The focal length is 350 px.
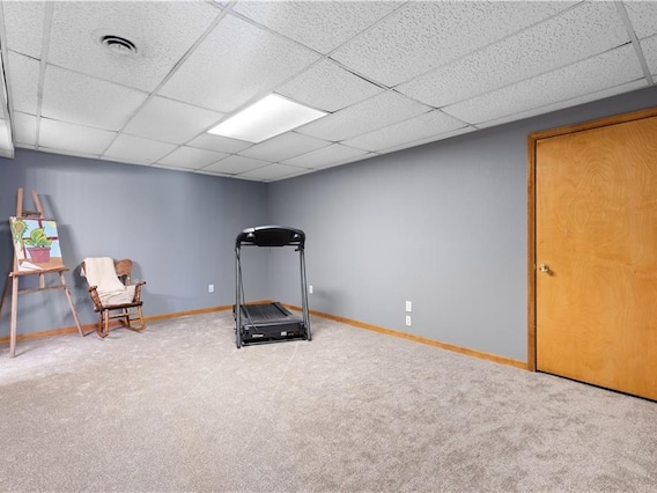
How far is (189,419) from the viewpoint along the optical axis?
2263 millimetres

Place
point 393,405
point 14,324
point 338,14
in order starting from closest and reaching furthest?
point 338,14 < point 393,405 < point 14,324

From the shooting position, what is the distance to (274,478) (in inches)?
67.5

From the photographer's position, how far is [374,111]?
2930 mm

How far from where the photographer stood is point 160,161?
4.70 m

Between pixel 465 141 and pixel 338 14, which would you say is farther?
pixel 465 141

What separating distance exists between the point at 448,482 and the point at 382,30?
7.40ft

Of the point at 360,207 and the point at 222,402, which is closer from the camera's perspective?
the point at 222,402

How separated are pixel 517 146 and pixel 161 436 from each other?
3.56 metres

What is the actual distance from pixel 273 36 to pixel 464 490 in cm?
242

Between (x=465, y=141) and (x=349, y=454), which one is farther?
(x=465, y=141)

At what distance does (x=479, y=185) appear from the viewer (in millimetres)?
3510

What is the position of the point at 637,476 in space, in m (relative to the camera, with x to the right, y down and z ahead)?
(1.52, 1.13, 1.77)

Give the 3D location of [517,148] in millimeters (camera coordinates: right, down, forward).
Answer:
(1710, -886, 3240)

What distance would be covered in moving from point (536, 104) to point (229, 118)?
2499 millimetres

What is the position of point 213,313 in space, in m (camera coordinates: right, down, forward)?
(-1.82, 1.05, 5.58)

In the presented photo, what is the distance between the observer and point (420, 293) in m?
4.02

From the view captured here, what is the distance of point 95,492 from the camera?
5.26 feet

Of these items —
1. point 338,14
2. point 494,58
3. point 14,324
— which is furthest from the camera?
point 14,324

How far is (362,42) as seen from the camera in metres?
1.92

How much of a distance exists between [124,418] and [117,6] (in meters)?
2.32

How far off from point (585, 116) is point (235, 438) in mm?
3461

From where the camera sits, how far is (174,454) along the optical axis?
6.22 ft
